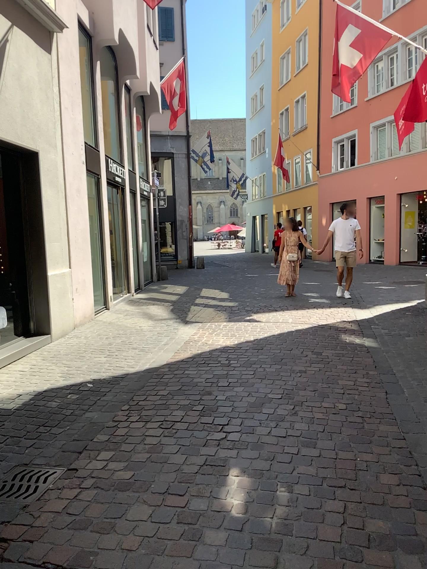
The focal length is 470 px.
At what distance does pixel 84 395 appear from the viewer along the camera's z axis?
4023 mm

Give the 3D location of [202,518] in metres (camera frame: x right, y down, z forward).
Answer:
(-0.06, 1.11, 2.24)

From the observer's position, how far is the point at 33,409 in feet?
12.2

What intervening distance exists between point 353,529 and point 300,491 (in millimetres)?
362

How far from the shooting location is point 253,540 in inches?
81.8

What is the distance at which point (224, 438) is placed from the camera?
3.10 meters

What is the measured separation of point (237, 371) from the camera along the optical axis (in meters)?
4.54

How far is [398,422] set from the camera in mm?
3338

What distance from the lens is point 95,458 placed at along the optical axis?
2912 millimetres

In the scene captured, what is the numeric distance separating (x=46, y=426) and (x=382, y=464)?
2.28 m

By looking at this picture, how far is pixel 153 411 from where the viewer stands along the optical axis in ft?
11.9

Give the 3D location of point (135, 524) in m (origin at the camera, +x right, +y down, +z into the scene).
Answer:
(-0.37, 1.13, 2.21)

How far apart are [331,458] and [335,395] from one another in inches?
42.2

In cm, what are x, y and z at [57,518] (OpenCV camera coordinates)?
(-76, 114, 231)

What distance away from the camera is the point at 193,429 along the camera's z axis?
3.27 metres
